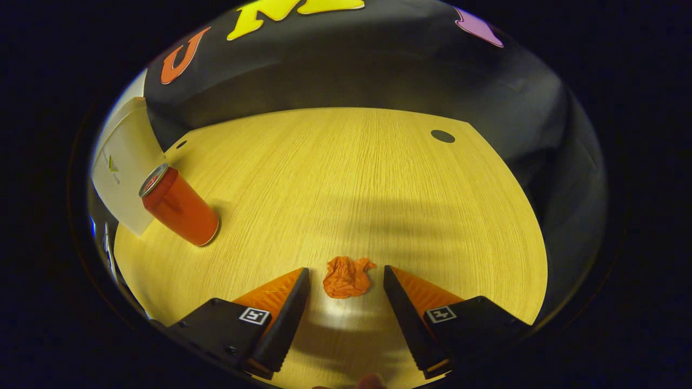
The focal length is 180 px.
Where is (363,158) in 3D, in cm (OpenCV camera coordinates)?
(2.7, -7.3, 26.1)

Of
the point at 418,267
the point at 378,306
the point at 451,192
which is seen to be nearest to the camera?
the point at 378,306

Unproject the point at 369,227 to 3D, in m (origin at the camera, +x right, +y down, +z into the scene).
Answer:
(0.025, 0.033, 0.184)

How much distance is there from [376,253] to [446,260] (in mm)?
78

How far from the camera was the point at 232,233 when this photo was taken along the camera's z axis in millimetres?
180

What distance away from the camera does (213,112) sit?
0.39m

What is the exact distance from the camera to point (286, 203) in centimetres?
20.8

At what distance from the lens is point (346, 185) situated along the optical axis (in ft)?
0.74

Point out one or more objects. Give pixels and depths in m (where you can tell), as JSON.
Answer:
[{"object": "red pop can", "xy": [179, 207]}, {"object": "wooden table", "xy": [351, 178], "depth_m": 0.233}, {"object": "crumpled orange paper", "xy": [347, 278], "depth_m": 0.136}]

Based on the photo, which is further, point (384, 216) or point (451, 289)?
point (384, 216)

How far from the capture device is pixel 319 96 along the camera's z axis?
1.254 feet

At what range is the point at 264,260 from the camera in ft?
0.52

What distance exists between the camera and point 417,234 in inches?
6.91

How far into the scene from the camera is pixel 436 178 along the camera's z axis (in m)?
0.23

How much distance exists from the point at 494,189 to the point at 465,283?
194 mm

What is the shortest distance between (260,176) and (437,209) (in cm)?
25.6

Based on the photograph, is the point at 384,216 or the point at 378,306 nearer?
the point at 378,306

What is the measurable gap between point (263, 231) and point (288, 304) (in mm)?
119
